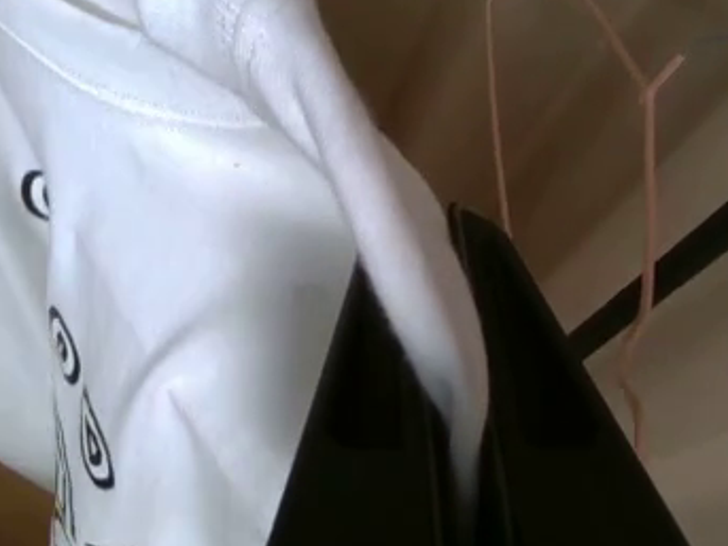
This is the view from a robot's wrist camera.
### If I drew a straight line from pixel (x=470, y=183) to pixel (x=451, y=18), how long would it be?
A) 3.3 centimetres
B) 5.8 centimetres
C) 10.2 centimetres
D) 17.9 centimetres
D

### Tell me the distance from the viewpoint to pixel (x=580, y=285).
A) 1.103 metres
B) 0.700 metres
B

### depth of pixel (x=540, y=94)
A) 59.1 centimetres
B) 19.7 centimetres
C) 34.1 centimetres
A

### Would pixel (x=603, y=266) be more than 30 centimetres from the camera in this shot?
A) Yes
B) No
A

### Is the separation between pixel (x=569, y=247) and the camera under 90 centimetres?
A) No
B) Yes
B

